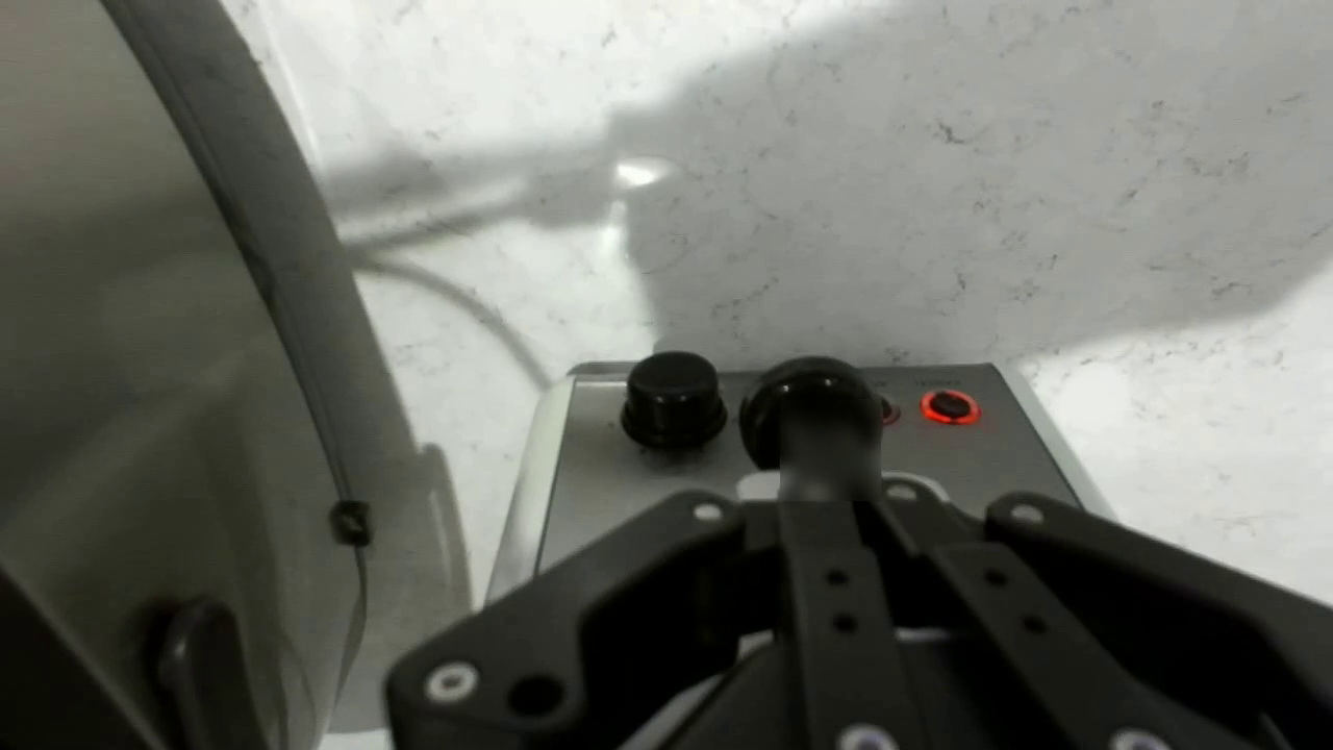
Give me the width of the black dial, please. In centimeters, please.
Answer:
approx. 2.7 cm
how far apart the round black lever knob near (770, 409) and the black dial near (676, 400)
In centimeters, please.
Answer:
approx. 3.5 cm
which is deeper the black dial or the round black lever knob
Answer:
the black dial
